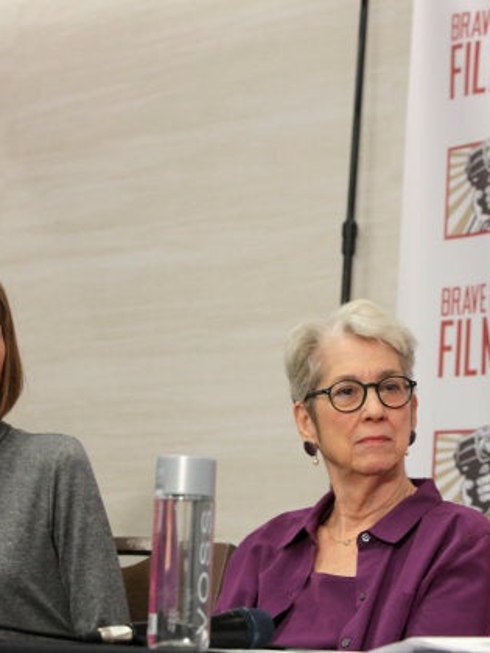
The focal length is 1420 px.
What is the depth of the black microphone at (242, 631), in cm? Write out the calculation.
Opposite edges: (210, 628), (275, 628)
Actual span across the view ≈ 8.1 cm
Span in pixels = 275 - 210 = 65 px
Distance = focal length * actual span / span in pixels = 1420 * 8.1 / 65 = 177.0 cm
